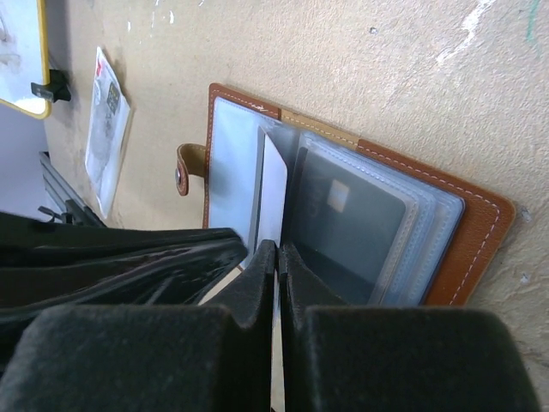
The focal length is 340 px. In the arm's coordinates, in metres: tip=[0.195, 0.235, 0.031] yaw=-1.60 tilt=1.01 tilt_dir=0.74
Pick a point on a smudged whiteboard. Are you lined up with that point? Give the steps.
Smudged whiteboard: at (23, 39)
Where the gripper would land if it went straight down: (305, 237)
Error right in the image ≈ -0.389 m
Error up in the image ≈ 0.149 m
Image right, in the arm's axes = (cos(yaw), sin(yaw)) = (cos(-1.60), sin(-1.60)) = (-0.029, -1.000)
Image up, in the arm's axes = (-sin(yaw), cos(yaw)) = (1.000, -0.029)
Move = error right × image right + error up × image up = -0.389 × (-0.029, -1.000) + 0.149 × (1.000, -0.029) = (0.160, 0.385) m
New position = tip + move = (0.195, 0.235) + (0.160, 0.385) = (0.355, 0.620) m
Distance to move = √(0.160² + 0.385²) = 0.417 m
Lined up (within 0.02 m)? 0.417 ≥ 0.02, so no
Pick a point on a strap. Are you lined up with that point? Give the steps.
Strap: at (191, 154)
Where the gripper would land if it went straight down: (305, 237)
Error right in the image ≈ -0.082 m
Error up in the image ≈ 0.036 m
Image right, in the arm's axes = (cos(yaw), sin(yaw)) = (cos(-1.60), sin(-1.60)) = (-0.029, -1.000)
Image up, in the arm's axes = (-sin(yaw), cos(yaw)) = (1.000, -0.029)
Move = error right × image right + error up × image up = -0.082 × (-0.029, -1.000) + 0.036 × (1.000, -0.029) = (0.038, 0.081) m
New position = tip + move = (0.195, 0.235) + (0.038, 0.081) = (0.233, 0.316) m
Distance to move = √(0.038² + 0.081²) = 0.089 m
Lined up (within 0.02 m)? 0.089 ≥ 0.02, so no
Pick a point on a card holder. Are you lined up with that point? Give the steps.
Card holder: at (444, 223)
Where the gripper would land if it went straight down: (305, 237)
Error right in the image ≈ 0.063 m
Error up in the image ≈ 0.020 m
Image right, in the arm's axes = (cos(yaw), sin(yaw)) = (cos(-1.60), sin(-1.60)) = (-0.029, -1.000)
Image up, in the arm's axes = (-sin(yaw), cos(yaw)) = (1.000, -0.029)
Move = error right × image right + error up × image up = 0.063 × (-0.029, -1.000) + 0.020 × (1.000, -0.029) = (0.018, -0.064) m
New position = tip + move = (0.195, 0.235) + (0.018, -0.064) = (0.213, 0.171) m
Distance to move = √(0.018² + (-0.064)²) = 0.066 m
Lined up (within 0.02 m)? 0.066 ≥ 0.02, so no
